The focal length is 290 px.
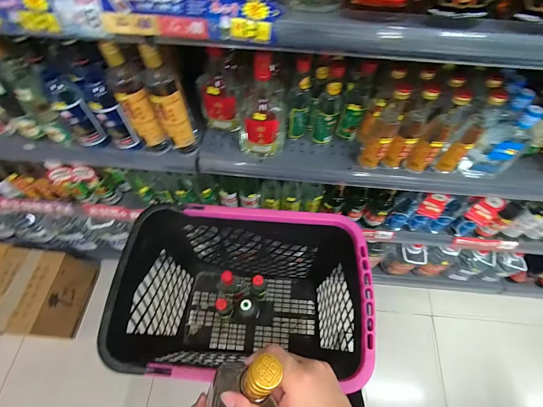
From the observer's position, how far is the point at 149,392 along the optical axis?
110.6 centimetres

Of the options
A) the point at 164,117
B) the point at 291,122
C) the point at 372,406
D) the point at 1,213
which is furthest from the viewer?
the point at 372,406

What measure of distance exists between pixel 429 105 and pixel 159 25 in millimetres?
488

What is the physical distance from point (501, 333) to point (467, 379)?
0.953ft

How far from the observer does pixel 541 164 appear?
68.9cm

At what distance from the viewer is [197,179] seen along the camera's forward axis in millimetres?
845

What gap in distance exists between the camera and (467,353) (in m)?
1.177

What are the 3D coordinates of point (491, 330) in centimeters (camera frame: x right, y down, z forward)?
(95.9, 55.2, 126.4)

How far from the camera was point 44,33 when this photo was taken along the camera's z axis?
43.0cm

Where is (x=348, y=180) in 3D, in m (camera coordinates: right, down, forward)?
(0.210, -0.061, 0.785)

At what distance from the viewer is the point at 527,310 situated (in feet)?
4.211

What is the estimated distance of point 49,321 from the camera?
106.6cm

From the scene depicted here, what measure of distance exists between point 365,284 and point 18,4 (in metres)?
0.748

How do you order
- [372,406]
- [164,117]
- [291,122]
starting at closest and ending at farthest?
[164,117] → [291,122] → [372,406]

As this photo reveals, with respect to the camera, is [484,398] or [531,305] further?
[531,305]

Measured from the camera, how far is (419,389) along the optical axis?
3.896 ft

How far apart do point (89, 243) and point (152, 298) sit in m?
0.595

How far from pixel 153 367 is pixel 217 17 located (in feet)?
2.016

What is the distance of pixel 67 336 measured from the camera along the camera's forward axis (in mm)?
1151

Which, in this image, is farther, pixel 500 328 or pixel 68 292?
pixel 500 328

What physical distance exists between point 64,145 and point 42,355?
3.704ft

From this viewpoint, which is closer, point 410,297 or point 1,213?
point 1,213

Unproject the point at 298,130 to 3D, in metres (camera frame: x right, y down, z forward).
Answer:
(0.064, -0.173, 0.687)
